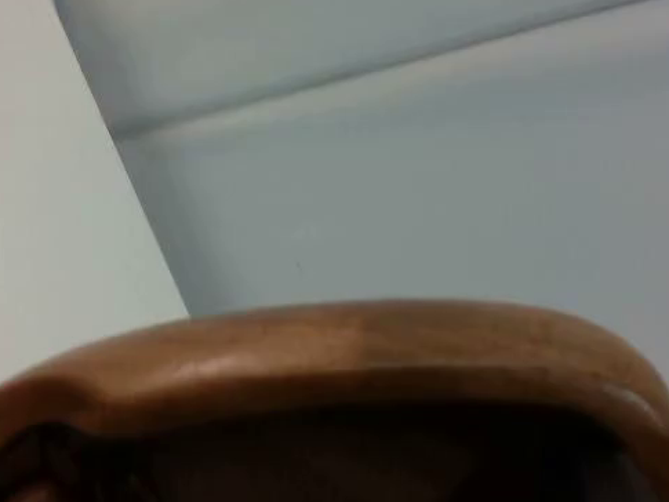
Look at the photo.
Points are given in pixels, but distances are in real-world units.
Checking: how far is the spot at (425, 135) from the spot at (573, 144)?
8 centimetres
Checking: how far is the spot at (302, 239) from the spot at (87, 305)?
14 centimetres
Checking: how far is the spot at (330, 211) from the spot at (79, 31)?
20 centimetres
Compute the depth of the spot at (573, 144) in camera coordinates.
46 centimetres
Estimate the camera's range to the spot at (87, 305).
48 centimetres
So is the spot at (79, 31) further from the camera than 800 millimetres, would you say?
No
